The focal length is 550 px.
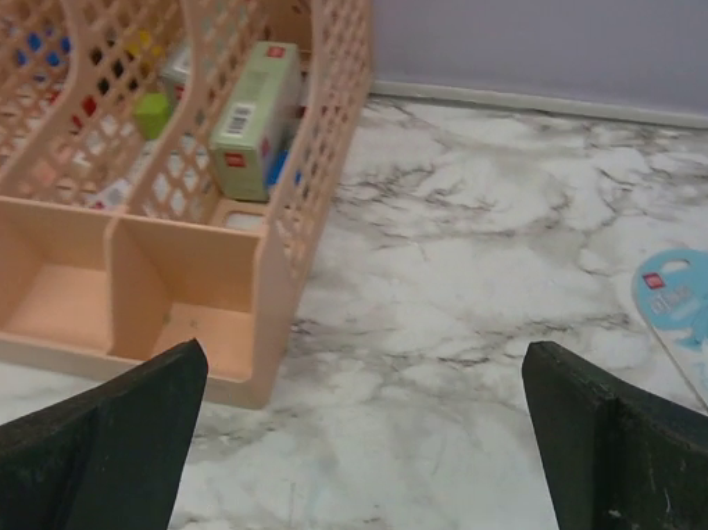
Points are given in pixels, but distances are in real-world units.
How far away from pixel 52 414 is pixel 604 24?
0.451 meters

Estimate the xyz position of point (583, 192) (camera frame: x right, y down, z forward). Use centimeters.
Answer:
(17.2, -5.4, 39.9)

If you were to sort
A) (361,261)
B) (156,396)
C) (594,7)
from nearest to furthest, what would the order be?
1. (156,396)
2. (361,261)
3. (594,7)

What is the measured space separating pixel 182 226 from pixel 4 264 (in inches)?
4.86

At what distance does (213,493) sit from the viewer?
295 mm

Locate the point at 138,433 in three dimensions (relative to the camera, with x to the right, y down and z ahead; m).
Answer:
(-0.043, 0.034, 0.109)

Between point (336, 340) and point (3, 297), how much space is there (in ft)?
0.646

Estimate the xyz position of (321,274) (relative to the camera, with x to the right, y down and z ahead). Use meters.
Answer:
(-0.022, 0.006, 0.372)

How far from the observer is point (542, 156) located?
42.3cm

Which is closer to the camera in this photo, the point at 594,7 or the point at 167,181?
the point at 167,181

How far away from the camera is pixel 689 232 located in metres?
0.372

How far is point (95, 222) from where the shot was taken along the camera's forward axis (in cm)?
30.5

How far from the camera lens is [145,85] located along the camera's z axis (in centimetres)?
43.4

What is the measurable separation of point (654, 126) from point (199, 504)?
43.2cm

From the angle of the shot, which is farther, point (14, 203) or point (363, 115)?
point (363, 115)

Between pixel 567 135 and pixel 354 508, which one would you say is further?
pixel 567 135

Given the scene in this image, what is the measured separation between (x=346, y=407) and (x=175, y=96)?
25.1 cm

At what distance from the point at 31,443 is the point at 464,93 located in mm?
447

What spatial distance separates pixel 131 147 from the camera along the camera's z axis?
1.404 ft

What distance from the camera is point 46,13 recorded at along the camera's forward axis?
1.449 ft

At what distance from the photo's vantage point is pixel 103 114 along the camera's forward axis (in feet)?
1.302

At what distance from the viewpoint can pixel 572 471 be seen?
0.110 metres

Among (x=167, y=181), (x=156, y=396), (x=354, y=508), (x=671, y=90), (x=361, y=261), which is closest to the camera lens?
(x=156, y=396)
